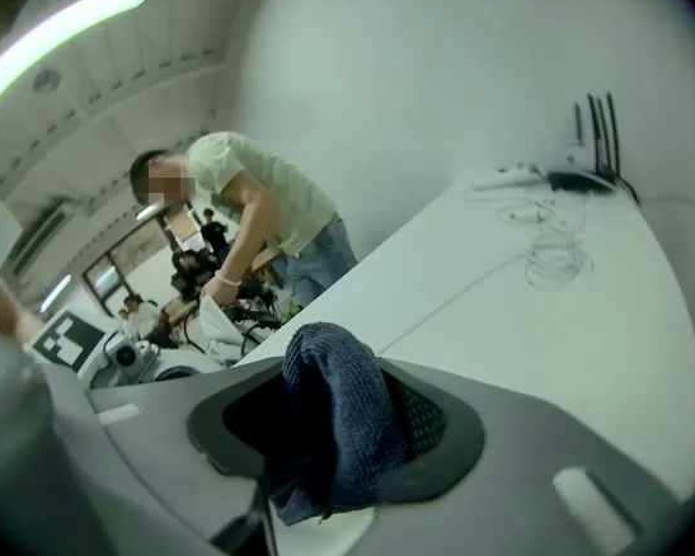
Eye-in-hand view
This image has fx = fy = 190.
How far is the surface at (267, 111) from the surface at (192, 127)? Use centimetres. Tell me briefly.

Best guess: 211.4 cm.

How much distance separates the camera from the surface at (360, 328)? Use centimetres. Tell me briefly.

Maybe 30.6 cm.

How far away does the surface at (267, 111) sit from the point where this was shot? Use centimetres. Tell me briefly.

The camera is 116.2 cm from the surface at (267, 111).

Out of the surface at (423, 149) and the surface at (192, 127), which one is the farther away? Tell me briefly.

The surface at (192, 127), it's more distant.

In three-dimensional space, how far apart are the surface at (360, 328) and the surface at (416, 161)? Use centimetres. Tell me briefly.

I get 84.0 cm.

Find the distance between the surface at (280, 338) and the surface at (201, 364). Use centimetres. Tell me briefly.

I'd say 25.0 cm.

